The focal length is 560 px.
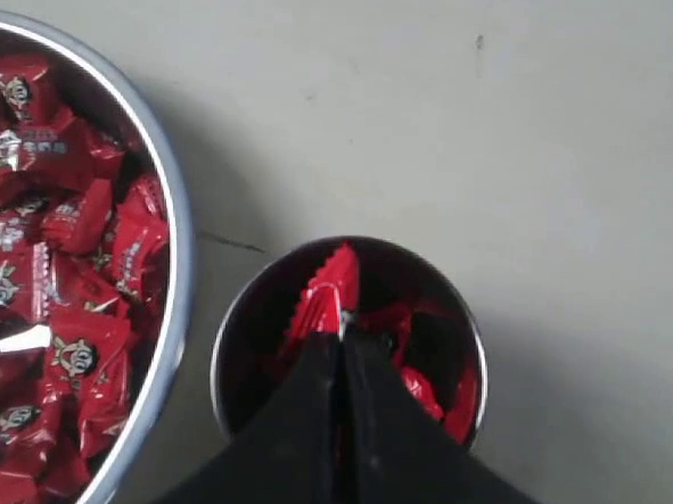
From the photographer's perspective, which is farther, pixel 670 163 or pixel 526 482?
pixel 670 163

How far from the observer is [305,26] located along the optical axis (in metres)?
0.256

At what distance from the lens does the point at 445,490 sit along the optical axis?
6.5 centimetres

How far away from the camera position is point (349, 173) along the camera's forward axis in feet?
0.770

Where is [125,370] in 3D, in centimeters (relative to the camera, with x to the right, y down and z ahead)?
(-6.8, 3.8, 18.6)

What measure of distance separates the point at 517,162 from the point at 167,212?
5.58 inches

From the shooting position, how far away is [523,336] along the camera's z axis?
0.214m

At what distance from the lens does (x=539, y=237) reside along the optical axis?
224 millimetres

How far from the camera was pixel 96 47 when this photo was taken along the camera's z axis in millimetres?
257

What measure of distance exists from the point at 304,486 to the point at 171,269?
13.1 cm

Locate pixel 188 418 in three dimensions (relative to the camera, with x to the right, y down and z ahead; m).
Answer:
(-0.054, 0.060, 0.209)

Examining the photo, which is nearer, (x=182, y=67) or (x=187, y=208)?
(x=187, y=208)

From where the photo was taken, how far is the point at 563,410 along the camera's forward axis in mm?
206

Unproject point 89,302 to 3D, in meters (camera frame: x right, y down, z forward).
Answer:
(-0.086, 0.017, 0.199)

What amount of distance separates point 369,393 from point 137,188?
0.159 m

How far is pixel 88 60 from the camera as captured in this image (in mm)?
210

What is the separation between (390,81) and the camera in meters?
0.247

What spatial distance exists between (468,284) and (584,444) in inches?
2.67

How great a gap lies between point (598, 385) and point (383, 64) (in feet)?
0.518

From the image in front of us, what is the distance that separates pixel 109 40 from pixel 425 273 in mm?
198

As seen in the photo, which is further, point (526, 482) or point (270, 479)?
point (526, 482)

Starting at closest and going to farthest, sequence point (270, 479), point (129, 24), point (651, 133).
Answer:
point (270, 479) → point (651, 133) → point (129, 24)

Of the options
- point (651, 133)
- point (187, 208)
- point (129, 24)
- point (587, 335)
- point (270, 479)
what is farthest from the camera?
point (129, 24)
